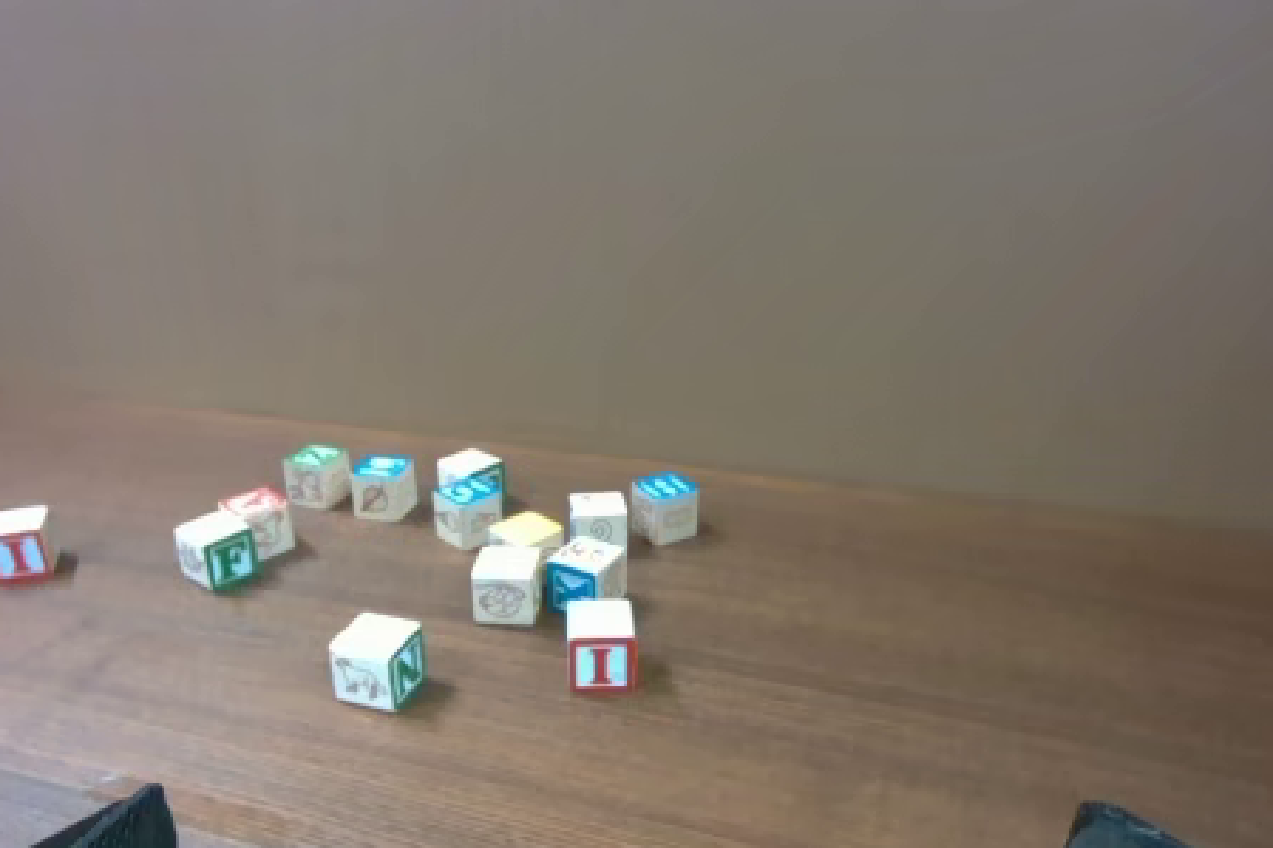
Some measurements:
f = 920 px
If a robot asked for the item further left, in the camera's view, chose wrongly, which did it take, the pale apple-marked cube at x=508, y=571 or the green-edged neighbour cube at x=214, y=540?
the pale apple-marked cube
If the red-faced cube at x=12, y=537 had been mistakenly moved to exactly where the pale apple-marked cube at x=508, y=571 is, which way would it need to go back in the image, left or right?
left
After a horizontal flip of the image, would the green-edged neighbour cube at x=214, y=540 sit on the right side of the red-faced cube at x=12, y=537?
no
